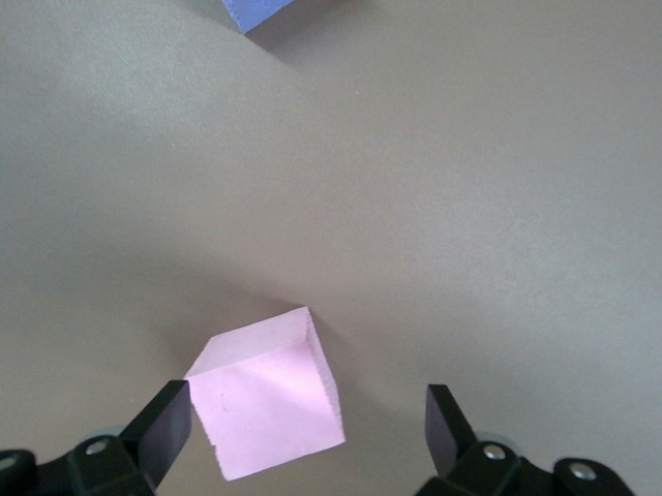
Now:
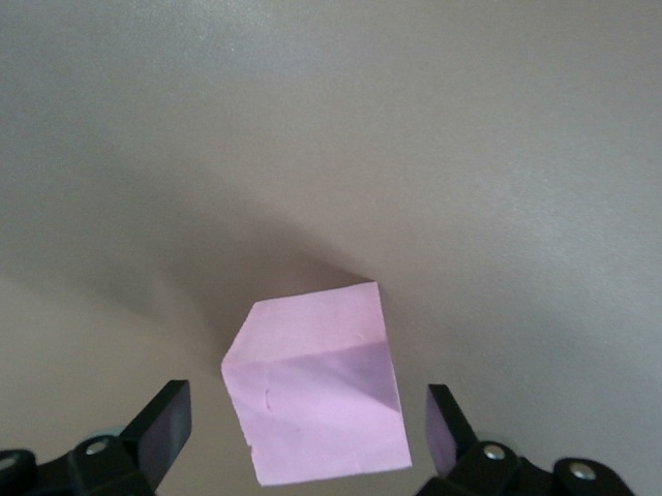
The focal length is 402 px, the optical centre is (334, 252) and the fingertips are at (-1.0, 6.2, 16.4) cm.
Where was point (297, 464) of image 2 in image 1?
[255, 455]
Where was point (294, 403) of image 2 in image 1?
[245, 402]
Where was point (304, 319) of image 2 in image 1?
[248, 339]
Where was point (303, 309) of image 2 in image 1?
[248, 333]
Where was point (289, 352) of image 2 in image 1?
[236, 361]
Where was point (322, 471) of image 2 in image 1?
[275, 458]
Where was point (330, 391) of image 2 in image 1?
[272, 388]
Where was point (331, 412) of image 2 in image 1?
[275, 406]
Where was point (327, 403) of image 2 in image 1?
[271, 399]
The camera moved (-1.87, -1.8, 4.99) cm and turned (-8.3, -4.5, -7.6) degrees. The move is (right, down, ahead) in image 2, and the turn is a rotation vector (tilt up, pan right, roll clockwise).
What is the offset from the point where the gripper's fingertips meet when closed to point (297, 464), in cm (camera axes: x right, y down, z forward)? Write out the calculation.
In image 1: (255, 455)
Lens distortion: small
With the camera's turn undone = (255, 455) rotated by (8.3, 4.5, 7.6) degrees = (270, 375)
Shift in y = 375 - 464 = -89 px
Pixels from centre = 375 - 252 = 123 px
Depth = (focal length · move down - pixels from centre · move ahead) / shift = (402 · (-1.8) - 123 · 4.99) / (-89) = (-723.6 - 613.77) / (-89) = -1337.37 / (-89) = 15.0 cm
Right of the camera = (x - centre x) · depth / focal length = (297 - 334) · 15.0 / 402 = -1.4 cm
Down from the camera = (y - centre y) · depth / focal length = (464 - 252) · 15.0 / 402 = 7.9 cm
From the fingertips = (right, down, depth) - fingertips = (-1.4, 7.9, 15.0) - (-1.0, 6.2, 16.4) = (-0.4, 1.7, -1.4) cm
Between the fingers? maybe
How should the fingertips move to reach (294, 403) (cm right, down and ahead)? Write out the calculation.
In image 1: (245, 402)
Lens distortion: small
With the camera's turn undone = (245, 402) rotated by (8.3, 4.5, 7.6) degrees = (266, 327)
Shift in y = 327 - 403 = -76 px
Pixels from centre = 327 - 252 = 75 px
Depth = (focal length · move down - pixels from centre · move ahead) / shift = (402 · (-1.8) - 75 · 4.99) / (-76) = (-723.6 - 374.25) / (-76) = -1097.85 / (-76) = 14.4 cm
Right of the camera = (x - centre x) · depth / focal length = (294 - 334) · 14.4 / 402 = -1.4 cm
Down from the camera = (y - centre y) · depth / focal length = (403 - 252) · 14.4 / 402 = 5.4 cm
From the fingertips = (right, down, depth) - fingertips = (-1.4, 5.4, 14.4) - (-1.0, 6.2, 16.4) = (-0.4, -0.8, -2.0) cm
Between the fingers? yes
